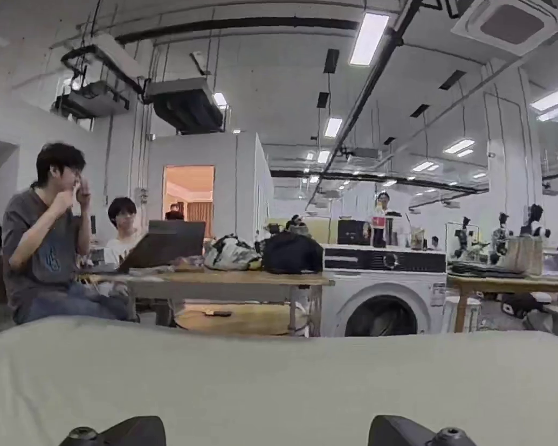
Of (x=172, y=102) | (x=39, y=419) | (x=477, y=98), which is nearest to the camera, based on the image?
(x=39, y=419)

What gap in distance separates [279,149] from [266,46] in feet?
10.191

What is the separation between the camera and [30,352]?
0.568 meters

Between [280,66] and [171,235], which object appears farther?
[280,66]

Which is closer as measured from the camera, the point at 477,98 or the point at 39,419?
the point at 39,419

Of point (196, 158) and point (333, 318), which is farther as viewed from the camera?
point (196, 158)

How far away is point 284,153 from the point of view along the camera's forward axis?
8.720 metres

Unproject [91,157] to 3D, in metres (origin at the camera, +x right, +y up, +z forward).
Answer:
(-3.628, 1.454, 5.311)

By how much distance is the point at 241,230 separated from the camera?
6.245 metres

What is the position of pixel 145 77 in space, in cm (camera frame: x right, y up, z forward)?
(-246.2, 289.7, 519.2)

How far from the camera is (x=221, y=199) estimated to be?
6234 mm

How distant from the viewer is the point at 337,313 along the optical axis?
125.2 cm

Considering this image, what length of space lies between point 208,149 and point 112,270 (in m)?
5.579

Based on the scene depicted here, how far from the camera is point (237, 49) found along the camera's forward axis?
6.295 meters

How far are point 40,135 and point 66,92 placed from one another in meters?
1.060

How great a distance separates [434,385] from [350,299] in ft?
2.299

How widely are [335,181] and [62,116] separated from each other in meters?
6.752

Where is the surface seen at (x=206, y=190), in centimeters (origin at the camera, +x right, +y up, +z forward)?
(-154.9, 71.8, 650.7)

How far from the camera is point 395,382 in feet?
1.912

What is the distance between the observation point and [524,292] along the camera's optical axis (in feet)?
4.029

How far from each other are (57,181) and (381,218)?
1598 millimetres

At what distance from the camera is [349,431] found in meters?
0.396

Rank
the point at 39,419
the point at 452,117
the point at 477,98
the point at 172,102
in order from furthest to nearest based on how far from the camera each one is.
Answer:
the point at 452,117 → the point at 477,98 → the point at 172,102 → the point at 39,419
